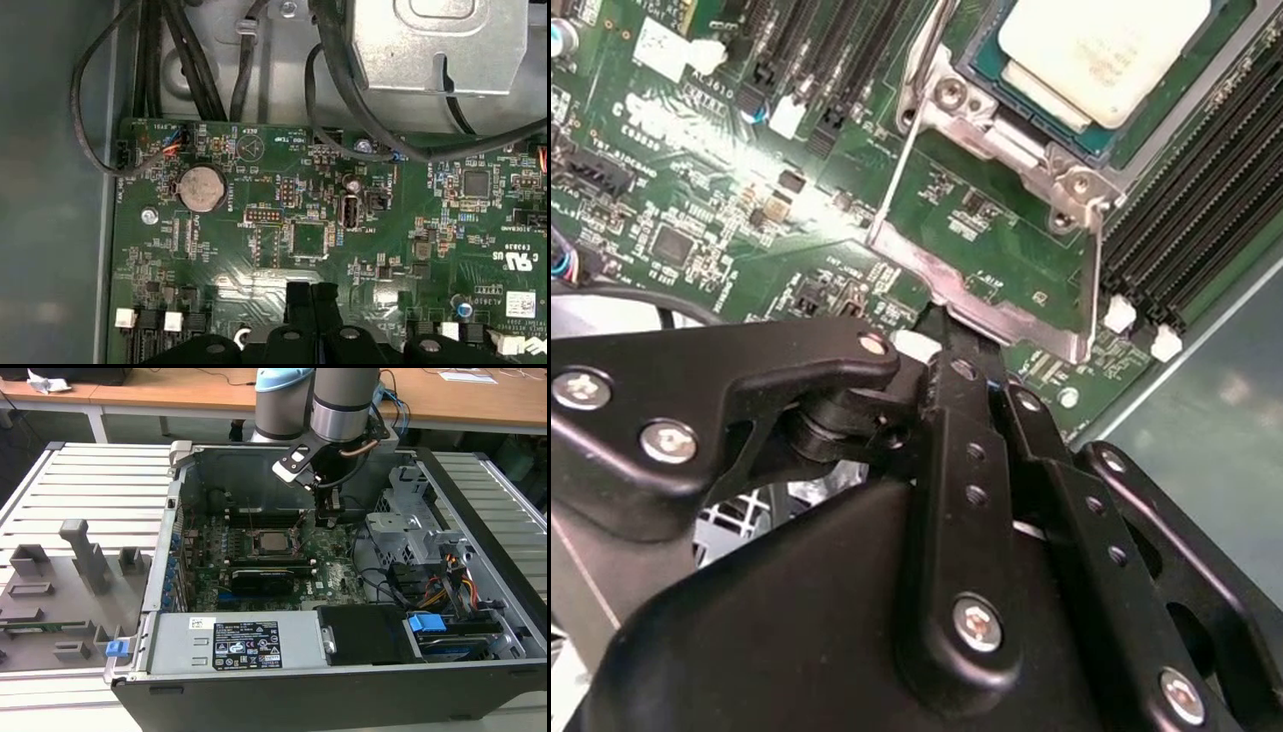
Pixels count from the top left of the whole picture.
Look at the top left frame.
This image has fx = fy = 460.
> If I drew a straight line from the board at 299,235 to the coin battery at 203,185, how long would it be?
They're about 49 mm apart.
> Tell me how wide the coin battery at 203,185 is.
The coin battery at 203,185: about 23 mm.
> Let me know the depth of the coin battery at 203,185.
Depth: 203 mm.
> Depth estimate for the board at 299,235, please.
207 mm, roughly.
